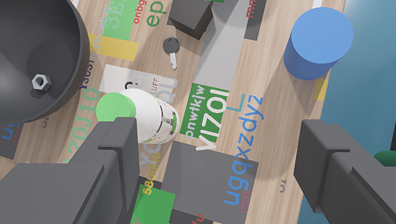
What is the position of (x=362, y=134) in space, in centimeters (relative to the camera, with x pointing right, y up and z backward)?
(51.2, -7.0, -93.5)

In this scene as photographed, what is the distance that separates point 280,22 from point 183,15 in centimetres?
11.5

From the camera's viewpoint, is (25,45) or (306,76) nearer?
(306,76)

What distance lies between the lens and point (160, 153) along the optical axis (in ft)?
1.202

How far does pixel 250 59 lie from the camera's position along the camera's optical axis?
14.21 inches

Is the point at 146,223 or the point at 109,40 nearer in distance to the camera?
the point at 146,223

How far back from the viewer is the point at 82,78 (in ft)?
1.139

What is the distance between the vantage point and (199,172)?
356mm

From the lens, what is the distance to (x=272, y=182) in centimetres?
34.0

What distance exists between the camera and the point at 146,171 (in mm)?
367

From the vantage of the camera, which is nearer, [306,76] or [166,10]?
[306,76]

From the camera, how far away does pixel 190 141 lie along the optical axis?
1.188 ft

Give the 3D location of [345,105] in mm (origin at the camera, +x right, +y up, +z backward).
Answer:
(469, 20, -954)

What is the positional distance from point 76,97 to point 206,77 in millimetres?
173

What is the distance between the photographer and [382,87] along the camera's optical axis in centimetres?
94.1

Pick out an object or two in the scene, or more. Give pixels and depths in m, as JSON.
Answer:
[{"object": "bottle", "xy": [146, 111], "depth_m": 0.269}, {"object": "nut", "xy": [38, 81], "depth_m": 0.397}, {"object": "key", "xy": [172, 49], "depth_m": 0.376}, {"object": "cylinder", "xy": [317, 43], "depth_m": 0.280}, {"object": "block", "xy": [191, 16], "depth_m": 0.343}, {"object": "bowl", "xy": [40, 52], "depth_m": 0.408}]

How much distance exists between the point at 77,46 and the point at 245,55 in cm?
22.0

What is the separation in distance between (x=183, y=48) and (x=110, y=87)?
0.108 metres
